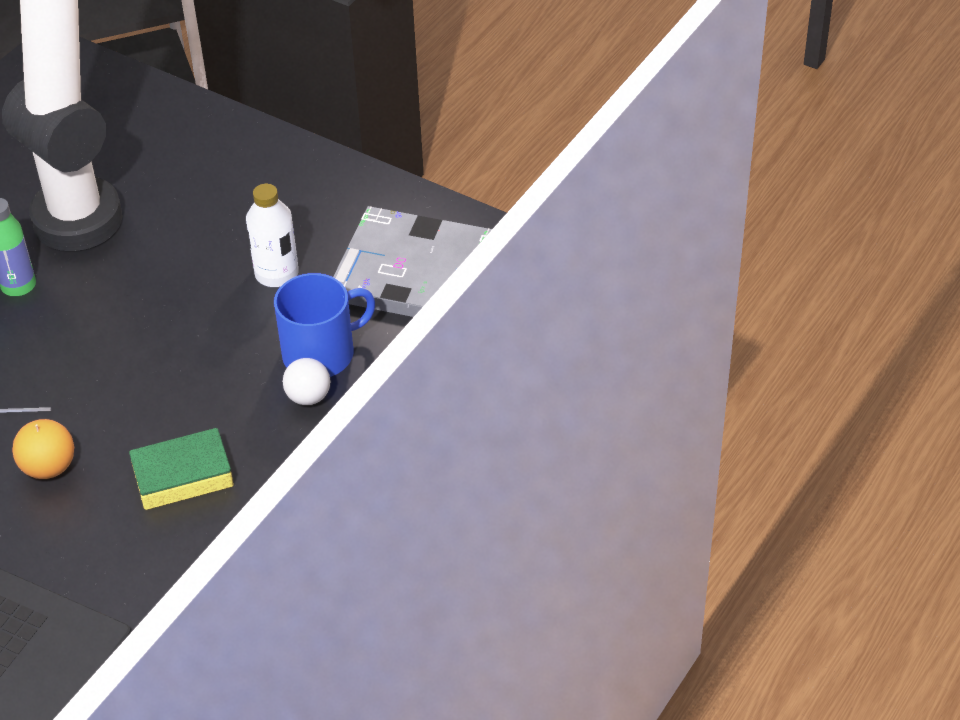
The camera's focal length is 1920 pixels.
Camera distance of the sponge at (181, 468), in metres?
2.21
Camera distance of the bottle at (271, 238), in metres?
2.39
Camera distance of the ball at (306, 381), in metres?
2.27
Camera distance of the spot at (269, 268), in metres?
2.43
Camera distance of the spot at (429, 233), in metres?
2.48
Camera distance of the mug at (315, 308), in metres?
2.37
